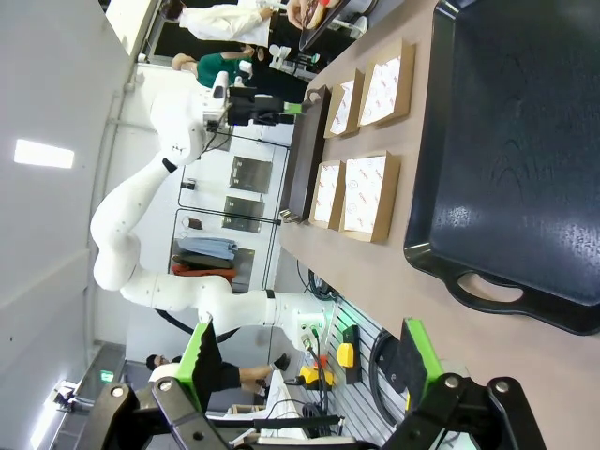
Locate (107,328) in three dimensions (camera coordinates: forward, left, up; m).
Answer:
(3.881, 2.617, -1.276)

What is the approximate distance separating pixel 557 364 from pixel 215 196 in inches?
168.79

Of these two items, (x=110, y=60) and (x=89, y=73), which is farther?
(x=110, y=60)

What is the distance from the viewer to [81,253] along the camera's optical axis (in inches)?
127.73

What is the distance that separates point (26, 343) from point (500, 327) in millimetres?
3153

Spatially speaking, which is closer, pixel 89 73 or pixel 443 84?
pixel 443 84

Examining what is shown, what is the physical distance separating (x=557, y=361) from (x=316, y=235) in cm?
64.4

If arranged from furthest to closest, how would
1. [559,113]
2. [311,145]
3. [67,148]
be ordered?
[67,148] → [311,145] → [559,113]

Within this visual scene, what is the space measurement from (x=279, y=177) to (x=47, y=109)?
2968 millimetres

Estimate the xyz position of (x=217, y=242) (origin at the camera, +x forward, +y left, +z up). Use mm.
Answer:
(4228, 1110, -125)

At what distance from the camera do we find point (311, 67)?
9.503ft

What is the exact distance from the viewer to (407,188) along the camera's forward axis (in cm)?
47.7

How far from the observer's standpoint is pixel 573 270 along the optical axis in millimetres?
211

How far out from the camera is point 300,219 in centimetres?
91.0

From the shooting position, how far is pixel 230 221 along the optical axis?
4331mm

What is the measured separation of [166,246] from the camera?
4071 millimetres

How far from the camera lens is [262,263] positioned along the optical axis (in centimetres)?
448.9

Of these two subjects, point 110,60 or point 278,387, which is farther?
point 110,60

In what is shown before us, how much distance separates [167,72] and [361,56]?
4.069 meters

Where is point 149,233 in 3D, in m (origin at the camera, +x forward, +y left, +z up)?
(4.001, 1.955, -0.018)

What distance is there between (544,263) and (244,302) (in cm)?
86.2

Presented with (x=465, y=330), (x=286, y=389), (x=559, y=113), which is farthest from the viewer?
(x=286, y=389)

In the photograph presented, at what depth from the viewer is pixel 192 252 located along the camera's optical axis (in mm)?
4150
